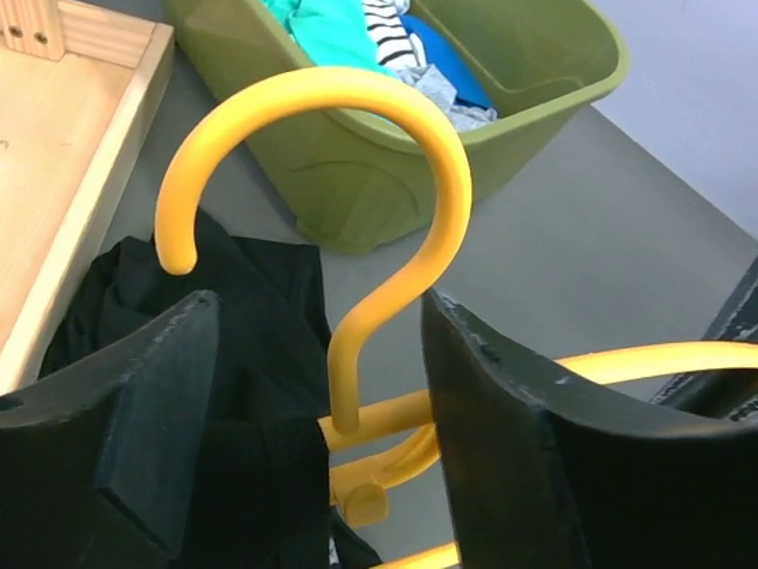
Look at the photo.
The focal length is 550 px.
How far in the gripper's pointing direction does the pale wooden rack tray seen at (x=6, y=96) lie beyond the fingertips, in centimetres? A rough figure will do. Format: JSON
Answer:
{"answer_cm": 30}
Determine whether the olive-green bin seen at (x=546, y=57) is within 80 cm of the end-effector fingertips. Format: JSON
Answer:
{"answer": true}
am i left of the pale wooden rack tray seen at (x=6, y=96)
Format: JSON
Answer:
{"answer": false}
